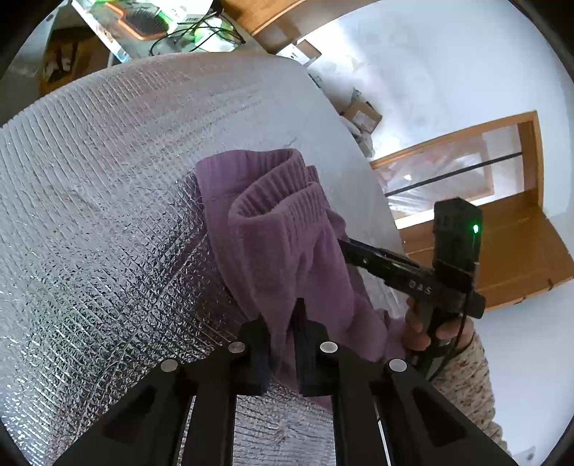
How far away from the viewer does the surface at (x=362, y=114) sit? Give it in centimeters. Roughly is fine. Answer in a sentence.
The z-distance from the camera to the surface at (x=362, y=114) is 98 cm.

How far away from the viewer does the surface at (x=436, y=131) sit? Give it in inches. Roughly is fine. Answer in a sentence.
Looking through the camera, the surface at (x=436, y=131) is about 38 in away.

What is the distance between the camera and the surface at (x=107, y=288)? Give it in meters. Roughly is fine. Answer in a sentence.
The z-distance from the camera to the surface at (x=107, y=288) is 0.07 m.

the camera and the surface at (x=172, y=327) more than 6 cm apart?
yes

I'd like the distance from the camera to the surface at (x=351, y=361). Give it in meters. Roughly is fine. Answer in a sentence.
The camera sees the surface at (x=351, y=361) at a depth of 0.07 m.

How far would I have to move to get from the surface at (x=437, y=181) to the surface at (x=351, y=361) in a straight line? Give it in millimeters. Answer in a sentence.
Taking depth into account, the surface at (x=437, y=181) and the surface at (x=351, y=361) are 1925 mm apart.

